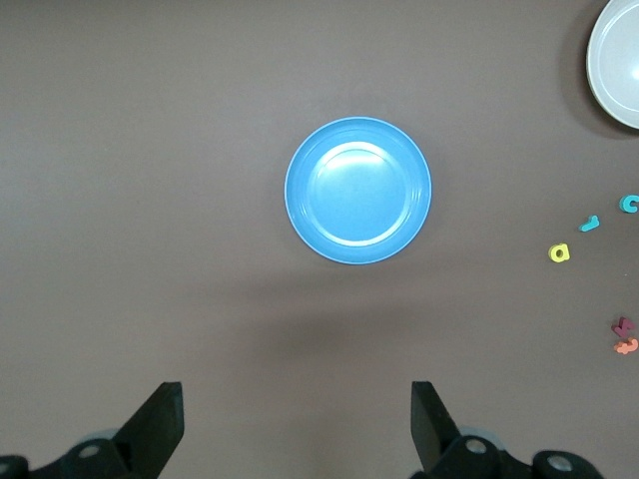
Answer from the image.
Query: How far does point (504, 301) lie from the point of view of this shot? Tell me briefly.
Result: In this image, the depth of point (504, 301) is roughly 22.2 in.
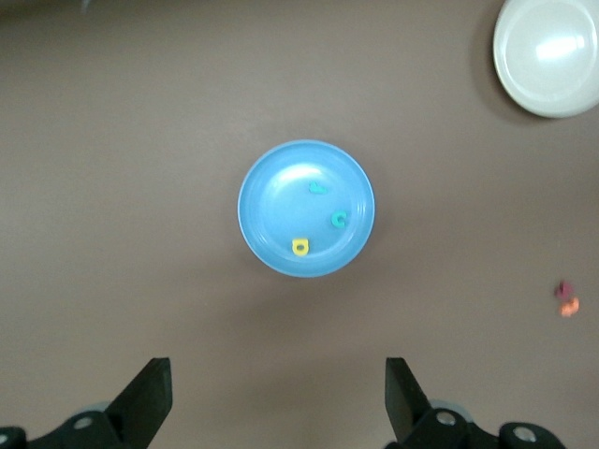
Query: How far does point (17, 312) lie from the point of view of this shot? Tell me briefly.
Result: In this image, the depth of point (17, 312) is roughly 21.6 in.
